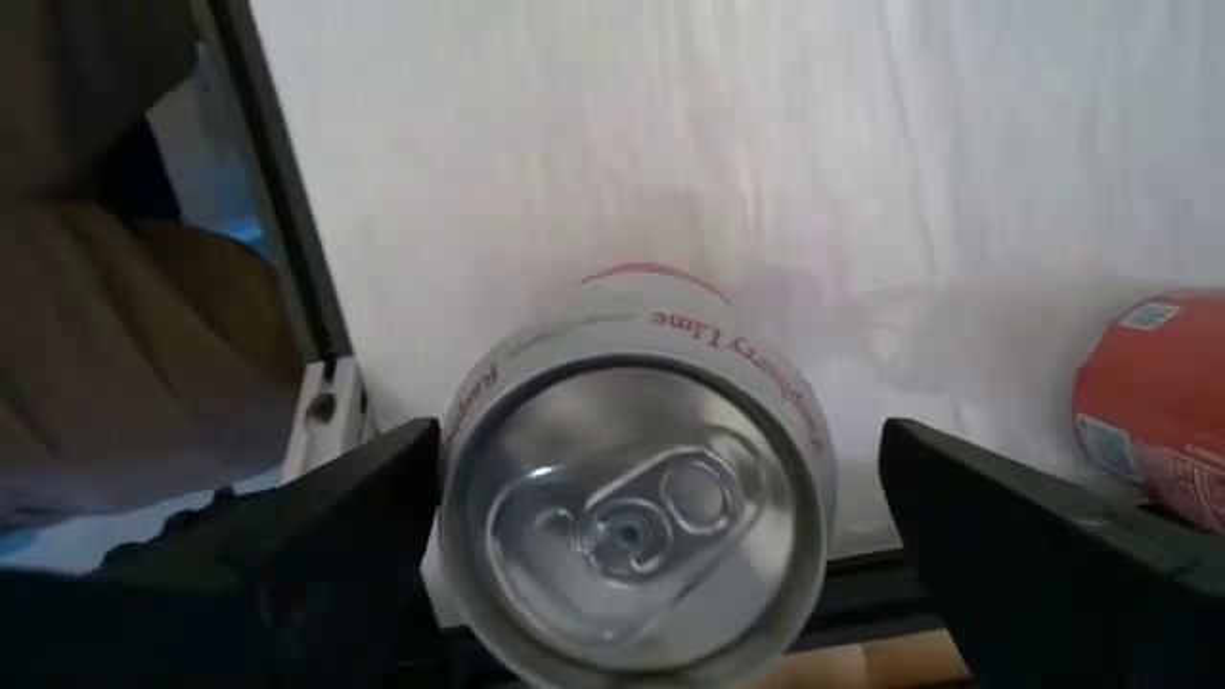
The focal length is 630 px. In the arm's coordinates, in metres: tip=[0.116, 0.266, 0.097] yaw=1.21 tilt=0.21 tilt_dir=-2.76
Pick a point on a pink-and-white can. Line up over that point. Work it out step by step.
Pink-and-white can: pixel (642, 508)
Spot straight below the gripper: (671, 449)
Offset right in the picture ≈ -0.003 m
Offset up in the picture ≈ -0.001 m
Picture right, in the arm's axes = (cos(yaw), sin(yaw)) = (cos(1.21), sin(1.21)) = (0.353, 0.936)
Picture up, in the arm's axes = (-sin(yaw), cos(yaw)) = (-0.936, 0.353)
Move = offset right * picture right + offset up * picture up = -0.003 * (0.353, 0.936) + (-0.001) * (-0.936, 0.353) = (0.000, -0.003) m
Goal = tip + move = (0.116, 0.266) + (0.000, -0.003) = (0.116, 0.263) m
Length of the move = sqrt(0.000^2 + (-0.003)^2) = 0.003 m
Lined up already (within 0.02 m)? 0.003 < 0.02, so yes
